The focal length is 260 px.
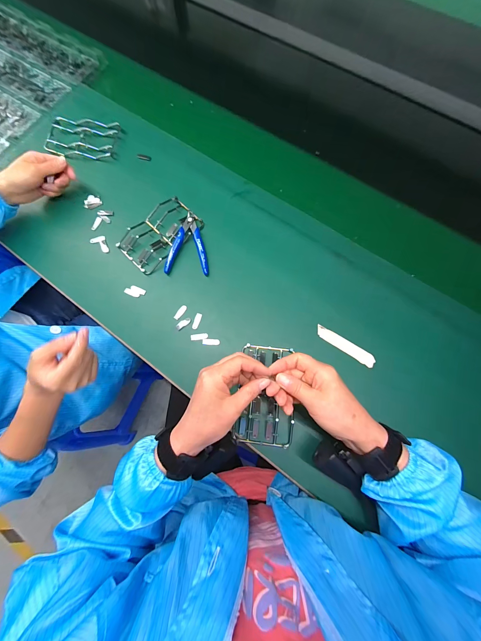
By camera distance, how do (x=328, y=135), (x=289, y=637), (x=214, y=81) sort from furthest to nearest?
(x=214, y=81)
(x=328, y=135)
(x=289, y=637)

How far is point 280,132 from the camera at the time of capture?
1.32m

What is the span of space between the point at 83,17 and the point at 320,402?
214.4 cm

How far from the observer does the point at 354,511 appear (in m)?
0.36

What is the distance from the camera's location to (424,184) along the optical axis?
1062mm

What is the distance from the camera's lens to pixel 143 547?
0.31 m

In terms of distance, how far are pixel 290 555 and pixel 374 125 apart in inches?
54.48

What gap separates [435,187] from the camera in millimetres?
1035

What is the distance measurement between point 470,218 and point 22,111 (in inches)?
56.41

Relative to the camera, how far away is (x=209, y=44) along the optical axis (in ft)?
4.14

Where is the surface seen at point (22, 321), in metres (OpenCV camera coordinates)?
(-0.455, 0.003, 0.537)

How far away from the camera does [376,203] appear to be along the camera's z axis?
1.692 ft

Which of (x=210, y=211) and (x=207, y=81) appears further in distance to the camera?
(x=207, y=81)

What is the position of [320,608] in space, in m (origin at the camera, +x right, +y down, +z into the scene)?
(0.062, 0.223, 0.198)

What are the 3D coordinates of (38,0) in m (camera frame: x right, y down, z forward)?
(-1.060, -1.677, 1.354)

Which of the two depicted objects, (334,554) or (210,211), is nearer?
(334,554)

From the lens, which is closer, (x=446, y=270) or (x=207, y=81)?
(x=446, y=270)

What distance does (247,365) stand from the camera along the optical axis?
1.023 feet

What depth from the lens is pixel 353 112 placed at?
1.06 m

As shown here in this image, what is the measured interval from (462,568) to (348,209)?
1.856 feet

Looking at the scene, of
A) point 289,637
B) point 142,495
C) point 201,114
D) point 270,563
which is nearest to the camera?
point 289,637

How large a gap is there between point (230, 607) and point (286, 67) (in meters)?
1.67

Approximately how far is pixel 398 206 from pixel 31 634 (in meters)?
0.71
